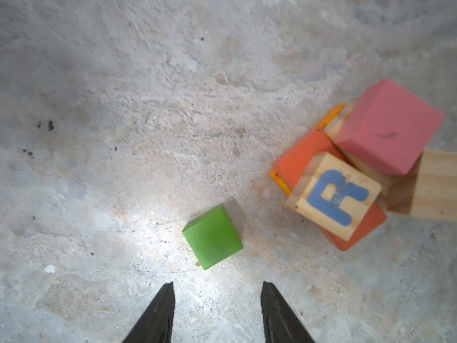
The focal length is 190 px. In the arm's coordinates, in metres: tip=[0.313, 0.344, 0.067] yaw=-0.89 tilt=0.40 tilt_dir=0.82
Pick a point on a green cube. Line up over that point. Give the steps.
Green cube: at (213, 237)
Where the gripper would land: (217, 262)
Error right in the image ~ -0.003 m
Error up in the image ~ 0.015 m
Image right, in the arm's axes = (cos(yaw), sin(yaw)) = (cos(-0.89), sin(-0.89)) = (0.629, -0.777)
Image up, in the arm's axes = (-sin(yaw), cos(yaw)) = (0.777, 0.629)
Move = error right * image right + error up * image up = -0.003 * (0.629, -0.777) + 0.015 * (0.777, 0.629) = (0.010, 0.012) m
New position = tip + move = (0.313, 0.344) + (0.010, 0.012) = (0.323, 0.356) m
Distance to move = sqrt(0.010**2 + 0.012**2) = 0.016 m
Lined up already (within 0.02 m)? 0.016 < 0.02, so yes
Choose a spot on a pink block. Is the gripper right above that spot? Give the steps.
Pink block: at (388, 127)
Where the gripper would land: (217, 262)
Error right in the image ~ 0.078 m
Error up in the image ~ 0.074 m
Image right, in the arm's axes = (cos(yaw), sin(yaw)) = (cos(-0.89), sin(-0.89)) = (0.629, -0.777)
Image up, in the arm's axes = (-sin(yaw), cos(yaw)) = (0.777, 0.629)
Move = error right * image right + error up * image up = 0.078 * (0.629, -0.777) + 0.074 * (0.777, 0.629) = (0.107, -0.014) m
New position = tip + move = (0.313, 0.344) + (0.107, -0.014) = (0.420, 0.330) m
Distance to move = sqrt(0.107**2 + (-0.014)**2) = 0.108 m
Lined up (within 0.02 m)? 0.108 >= 0.02, so no
